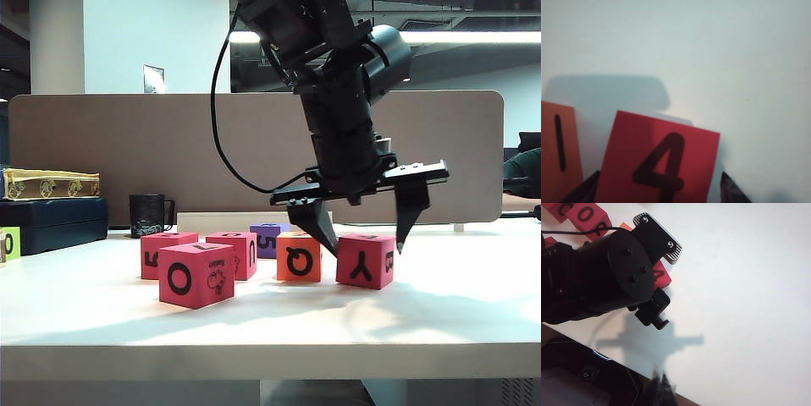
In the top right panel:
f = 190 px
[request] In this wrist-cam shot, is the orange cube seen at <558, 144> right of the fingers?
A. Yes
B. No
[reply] B. No
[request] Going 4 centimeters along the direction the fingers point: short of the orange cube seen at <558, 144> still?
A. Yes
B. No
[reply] B. No
